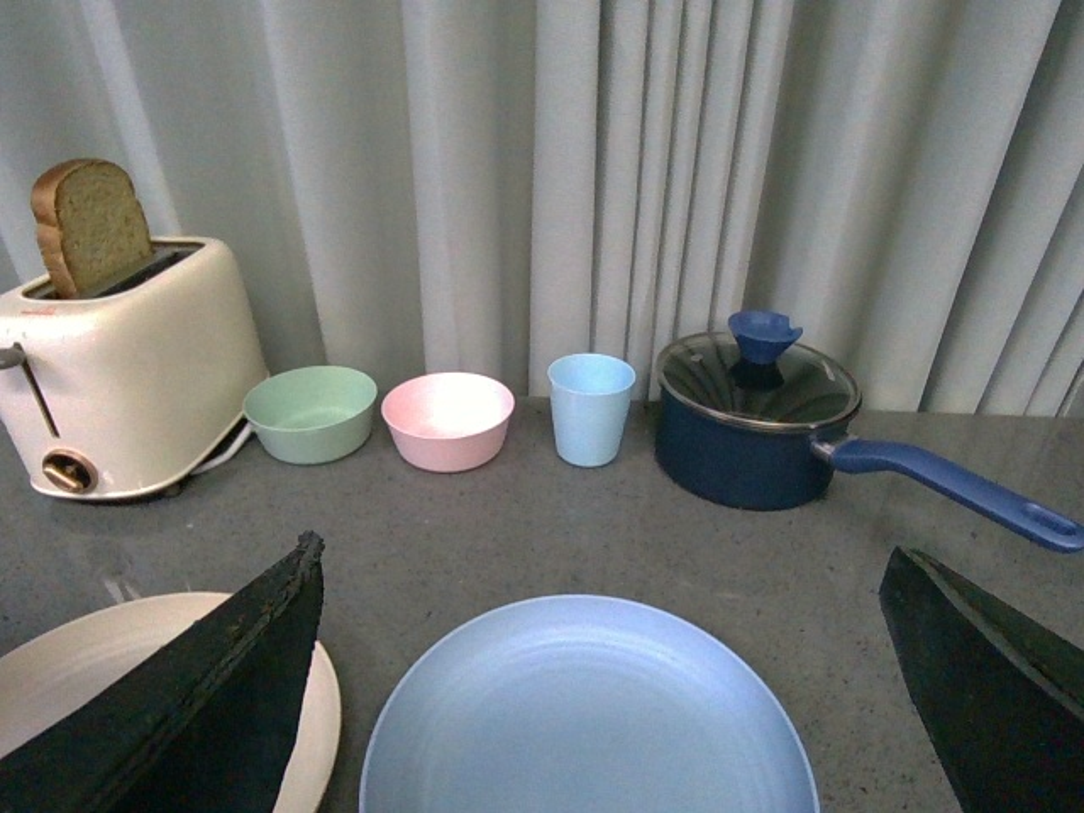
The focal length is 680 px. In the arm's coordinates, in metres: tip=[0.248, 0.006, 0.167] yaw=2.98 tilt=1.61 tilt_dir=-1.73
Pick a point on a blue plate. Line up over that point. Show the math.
Blue plate: at (585, 712)
Where the gripper would land: below the picture
Error right in the picture ≈ 0.011 m
Error up in the picture ≈ 0.183 m
Picture right, in the arm's axes = (cos(yaw), sin(yaw)) = (cos(2.98), sin(2.98)) = (-0.987, 0.161)
Picture up, in the arm's axes = (-sin(yaw), cos(yaw)) = (-0.161, -0.987)
Move = error right × picture right + error up × picture up = 0.011 × (-0.987, 0.161) + 0.183 × (-0.161, -0.987) = (-0.040, -0.179) m
New position = tip + move = (0.248, 0.006) + (-0.040, -0.179) = (0.208, -0.173) m
Distance to move = √((-0.040)² + (-0.179)²) = 0.183 m
Lined up before the move (within 0.02 m)? 0.183 ≥ 0.02, so no
